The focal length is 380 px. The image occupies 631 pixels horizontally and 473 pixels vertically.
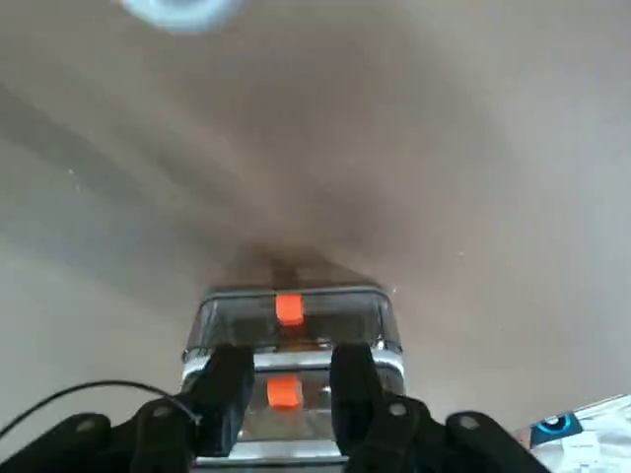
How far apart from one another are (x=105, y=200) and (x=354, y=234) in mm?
142

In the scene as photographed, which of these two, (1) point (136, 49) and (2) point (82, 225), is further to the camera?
(2) point (82, 225)

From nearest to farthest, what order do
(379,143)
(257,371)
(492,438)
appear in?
(492,438) → (379,143) → (257,371)

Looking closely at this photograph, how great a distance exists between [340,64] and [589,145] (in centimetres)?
13.1

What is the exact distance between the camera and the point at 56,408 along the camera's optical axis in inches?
14.32

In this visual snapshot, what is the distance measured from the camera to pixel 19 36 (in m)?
0.158

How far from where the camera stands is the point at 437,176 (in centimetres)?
20.1

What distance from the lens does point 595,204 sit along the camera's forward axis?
0.211m

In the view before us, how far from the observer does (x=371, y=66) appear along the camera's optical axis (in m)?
0.166

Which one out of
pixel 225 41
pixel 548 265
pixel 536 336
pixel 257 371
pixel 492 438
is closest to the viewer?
pixel 492 438

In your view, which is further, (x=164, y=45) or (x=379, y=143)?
(x=379, y=143)

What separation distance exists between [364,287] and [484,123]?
121mm

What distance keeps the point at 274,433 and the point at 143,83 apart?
17.7 centimetres

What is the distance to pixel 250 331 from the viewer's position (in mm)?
231

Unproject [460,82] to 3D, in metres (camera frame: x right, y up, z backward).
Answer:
(0.064, 0.071, -0.170)

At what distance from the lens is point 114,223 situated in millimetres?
221

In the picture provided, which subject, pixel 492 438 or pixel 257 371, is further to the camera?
pixel 257 371

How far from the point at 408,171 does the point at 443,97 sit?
1.60 inches

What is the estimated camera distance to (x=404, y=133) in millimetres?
186

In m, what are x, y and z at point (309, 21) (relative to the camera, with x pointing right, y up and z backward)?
(-0.004, 0.089, -0.154)

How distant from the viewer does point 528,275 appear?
0.247 metres

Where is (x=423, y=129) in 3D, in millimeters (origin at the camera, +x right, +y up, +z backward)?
(51, 54, -184)

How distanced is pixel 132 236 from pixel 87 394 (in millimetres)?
212
